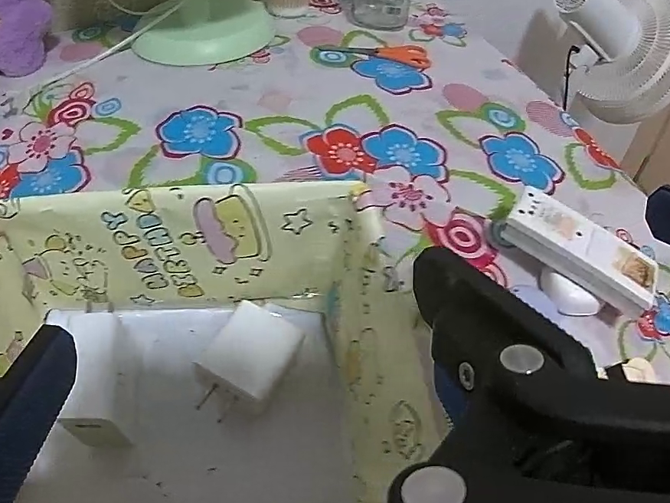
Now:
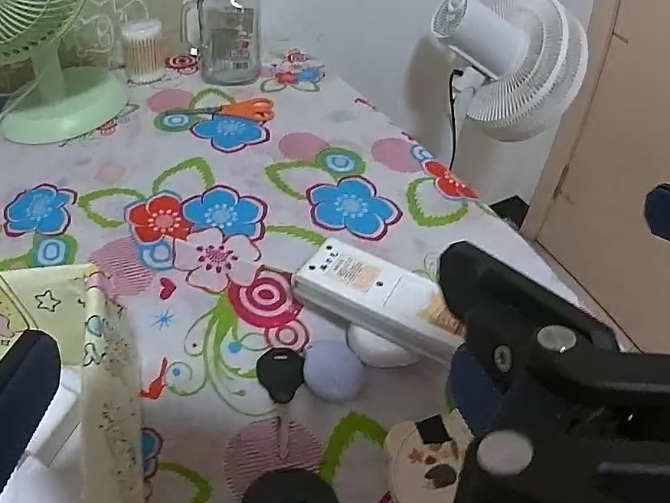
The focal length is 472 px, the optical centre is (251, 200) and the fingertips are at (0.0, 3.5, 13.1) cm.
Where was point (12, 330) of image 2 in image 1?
[236, 254]
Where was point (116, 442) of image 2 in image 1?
[422, 379]
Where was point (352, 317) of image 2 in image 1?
[554, 263]
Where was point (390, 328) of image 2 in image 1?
[591, 276]
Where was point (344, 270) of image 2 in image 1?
[548, 217]
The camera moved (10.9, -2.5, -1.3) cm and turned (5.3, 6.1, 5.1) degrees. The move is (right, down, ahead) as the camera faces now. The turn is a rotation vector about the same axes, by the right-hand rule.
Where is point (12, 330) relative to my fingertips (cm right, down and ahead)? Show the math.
Same point in image 1: (236, 254)
Lens distortion: too large to triangulate
Depth by eye ≈ 24.0 cm
Right of the camera ≈ -13.8 cm
Down from the camera ≈ 7.5 cm
From the fingertips = (right, down, depth) - fingertips = (-13.8, 7.5, 24.0) - (0.0, 3.5, 13.1) = (-13.8, 4.0, 10.9) cm
Is that point where the fingertips would close? no
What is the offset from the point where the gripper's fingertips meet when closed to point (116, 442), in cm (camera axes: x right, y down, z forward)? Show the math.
Same point in image 1: (422, 379)
Lens distortion: too large to triangulate
Depth by eye ≈ 17.9 cm
Right of the camera ≈ -5.9 cm
Down from the camera ≈ 10.4 cm
From the fingertips = (right, down, depth) - fingertips = (-5.9, 10.4, 17.9) - (0.0, 3.5, 13.1) = (-5.9, 6.9, 4.8) cm
Is that point where the fingertips would close? no
